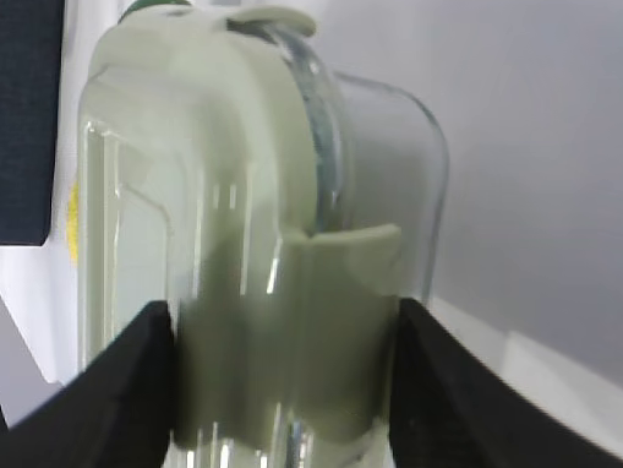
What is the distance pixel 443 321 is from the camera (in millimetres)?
134

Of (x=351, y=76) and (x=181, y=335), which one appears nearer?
(x=181, y=335)

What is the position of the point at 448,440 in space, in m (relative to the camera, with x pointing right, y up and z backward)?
(0.019, -0.028, -0.084)

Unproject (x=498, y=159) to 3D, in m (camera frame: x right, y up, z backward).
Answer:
(0.036, 0.014, -0.118)

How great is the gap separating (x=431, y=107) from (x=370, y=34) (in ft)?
0.085

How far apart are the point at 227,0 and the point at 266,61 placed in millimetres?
109

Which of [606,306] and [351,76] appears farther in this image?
[351,76]

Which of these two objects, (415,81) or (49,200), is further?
(49,200)

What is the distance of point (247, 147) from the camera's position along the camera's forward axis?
0.089 m

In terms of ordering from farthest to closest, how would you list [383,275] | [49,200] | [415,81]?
[49,200] → [415,81] → [383,275]

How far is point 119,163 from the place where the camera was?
0.404 feet

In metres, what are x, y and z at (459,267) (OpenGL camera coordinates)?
(0.031, -0.007, -0.128)

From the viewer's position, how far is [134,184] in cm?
11.9

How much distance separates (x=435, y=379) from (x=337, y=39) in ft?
0.306

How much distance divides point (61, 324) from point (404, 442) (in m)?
0.344

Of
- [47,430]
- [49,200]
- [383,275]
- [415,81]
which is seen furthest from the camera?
[49,200]

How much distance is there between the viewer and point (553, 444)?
0.074m

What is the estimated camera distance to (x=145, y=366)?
9.2 centimetres

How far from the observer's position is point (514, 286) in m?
0.118

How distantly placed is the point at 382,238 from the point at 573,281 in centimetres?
3.8

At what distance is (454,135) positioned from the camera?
125 millimetres

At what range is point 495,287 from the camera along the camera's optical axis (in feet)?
0.400

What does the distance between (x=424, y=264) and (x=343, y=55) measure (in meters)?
0.056
